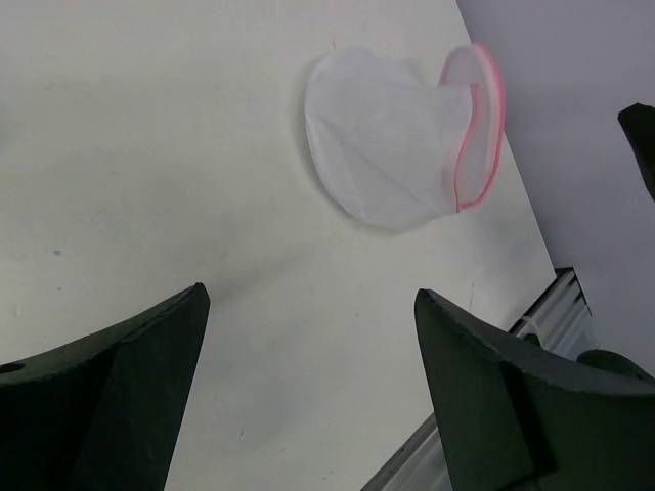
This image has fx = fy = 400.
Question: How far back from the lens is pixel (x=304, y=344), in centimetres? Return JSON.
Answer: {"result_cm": 34.4}

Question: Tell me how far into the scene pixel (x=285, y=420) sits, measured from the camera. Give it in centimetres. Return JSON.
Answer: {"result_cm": 32.2}

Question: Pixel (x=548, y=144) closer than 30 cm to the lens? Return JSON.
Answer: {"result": false}

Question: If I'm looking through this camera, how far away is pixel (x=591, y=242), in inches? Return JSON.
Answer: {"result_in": 25.0}

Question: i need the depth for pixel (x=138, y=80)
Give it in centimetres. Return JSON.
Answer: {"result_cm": 29.8}

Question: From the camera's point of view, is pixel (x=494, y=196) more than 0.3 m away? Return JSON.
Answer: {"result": true}

